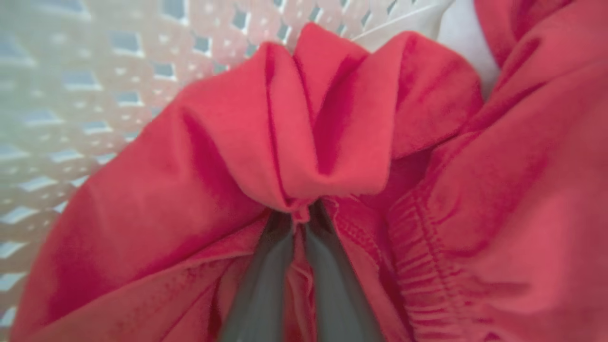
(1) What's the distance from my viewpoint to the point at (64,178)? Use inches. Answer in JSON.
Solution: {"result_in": 3.5}
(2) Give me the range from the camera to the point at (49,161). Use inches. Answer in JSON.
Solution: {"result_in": 3.0}
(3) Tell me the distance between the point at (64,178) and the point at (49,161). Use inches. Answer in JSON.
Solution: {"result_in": 0.5}
